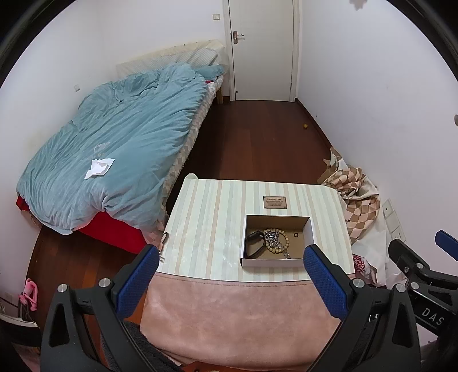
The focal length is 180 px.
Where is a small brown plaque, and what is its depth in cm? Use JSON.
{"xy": [275, 201], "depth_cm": 55.7}
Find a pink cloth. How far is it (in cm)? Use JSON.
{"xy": [237, 312], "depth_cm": 35.3}
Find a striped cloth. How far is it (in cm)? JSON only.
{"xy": [206, 223], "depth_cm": 52.0}
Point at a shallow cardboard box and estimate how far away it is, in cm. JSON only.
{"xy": [308, 225], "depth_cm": 43.5}
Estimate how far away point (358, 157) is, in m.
0.962
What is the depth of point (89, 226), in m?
0.643
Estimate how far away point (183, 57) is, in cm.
164.3
